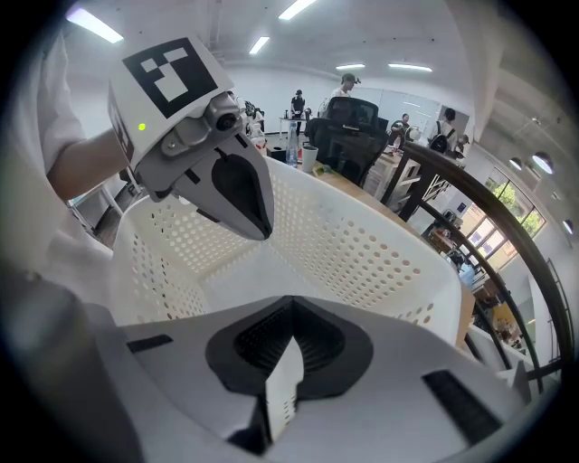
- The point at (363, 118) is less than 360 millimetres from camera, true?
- No
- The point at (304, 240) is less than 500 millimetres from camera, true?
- Yes
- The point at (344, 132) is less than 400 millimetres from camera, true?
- No
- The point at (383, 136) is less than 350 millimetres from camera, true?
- No
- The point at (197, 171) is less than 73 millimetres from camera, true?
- No
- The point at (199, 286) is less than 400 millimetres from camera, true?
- Yes
